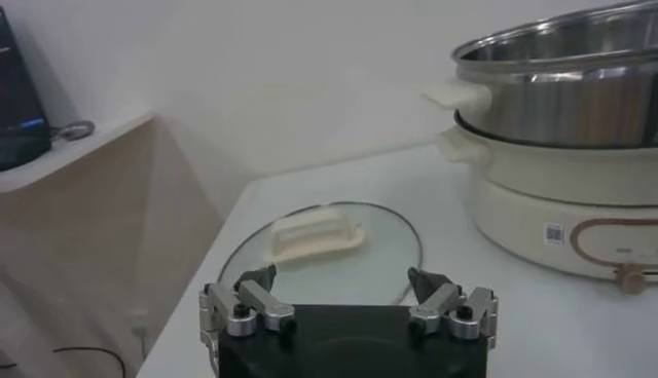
### Could you figure out which of the spot at pixel <254, 89> and the spot at pixel <47, 302> is farther away?
Options: the spot at pixel <254, 89> | the spot at pixel <47, 302>
the spot at pixel <47, 302>

### Quick one: the spot at pixel <492, 67> nearer the lens than the steamer @ <576, 83>?
Options: No | Yes
No

### What's the front-to-back distance from the spot at pixel <418, 88> to the spot at pixel <34, 198>, relative to the camera?
Options: 31.2 cm | 12.8 cm | 20.0 cm | 8.2 cm
20.0 cm

### Report the depth value at the spot at pixel <98, 140>.
Options: 109.4 cm | 33.2 cm | 60.2 cm | 198.6 cm
60.2 cm

### From this vantage point, how far off is the spot at pixel <327, 175>?
Options: 71.6 cm | 44.8 cm | 114.2 cm | 28.1 cm
71.6 cm

